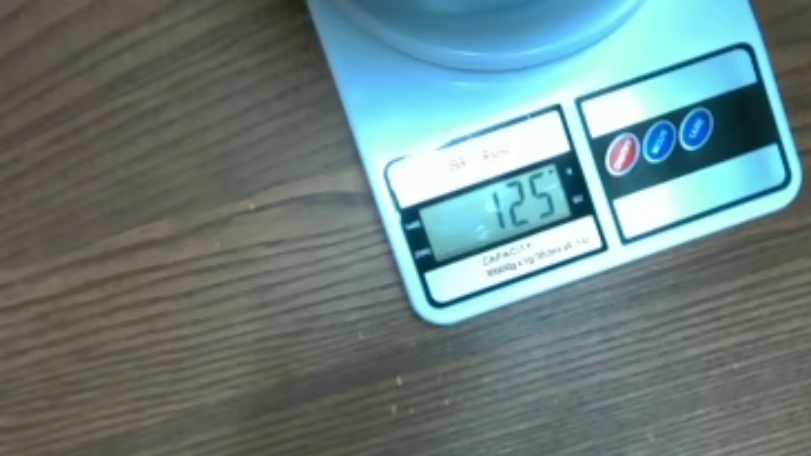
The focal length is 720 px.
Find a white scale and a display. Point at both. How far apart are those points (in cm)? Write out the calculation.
White scale: pixel (579, 160), depth: about 26.1 cm
Display: pixel (517, 204), depth: about 26.2 cm
Difference in the image plane: about 2.8 cm
Depth difference = 26.2 - 26.1 = 0.1 cm
Distance = sqrt(difference in the image plane^2 + depth difference^2) = sqrt(2.8^2 + 0.1^2) = 2.8 cm
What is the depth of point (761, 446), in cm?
27.4
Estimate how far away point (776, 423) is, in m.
0.274
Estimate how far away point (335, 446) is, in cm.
27.3
